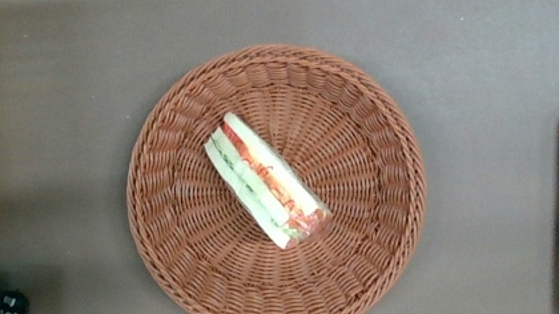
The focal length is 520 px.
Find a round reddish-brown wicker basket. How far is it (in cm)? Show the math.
Pixel: (171, 256)
Opposite edges: (127, 192), (425, 192)
Span in pixels = 425 − 127 = 298 px
Actual span ≈ 29.4 cm
Distance from the camera = focal length × actual span / span in pixels = 520 × 29.4 / 298 = 51.3 cm
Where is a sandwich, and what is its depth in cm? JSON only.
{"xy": [265, 180], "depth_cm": 46.5}
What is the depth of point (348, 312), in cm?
51.9
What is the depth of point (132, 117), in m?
0.555
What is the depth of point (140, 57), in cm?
55.0
